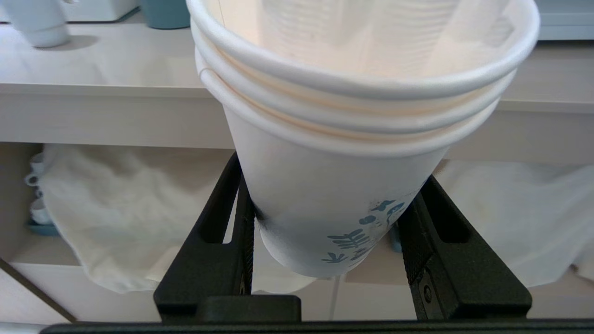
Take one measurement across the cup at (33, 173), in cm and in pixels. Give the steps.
Real span ~ 9.4 cm
Opposite edges: (30, 186), (40, 152)
Apparent span = sqrt((40 - 30)**2 + (186 - 152)**2) = 35 px
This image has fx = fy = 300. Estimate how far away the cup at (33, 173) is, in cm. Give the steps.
Distance = focal length * real span / apparent span = 300 * 9.4 / 35 = 80.6 cm
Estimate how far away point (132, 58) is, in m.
0.455
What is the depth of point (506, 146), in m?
0.413
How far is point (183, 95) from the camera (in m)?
0.391
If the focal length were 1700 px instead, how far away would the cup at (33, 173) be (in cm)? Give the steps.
Distance = focal length * real span / apparent span = 1700 * 9.4 / 35 = 456.6 cm
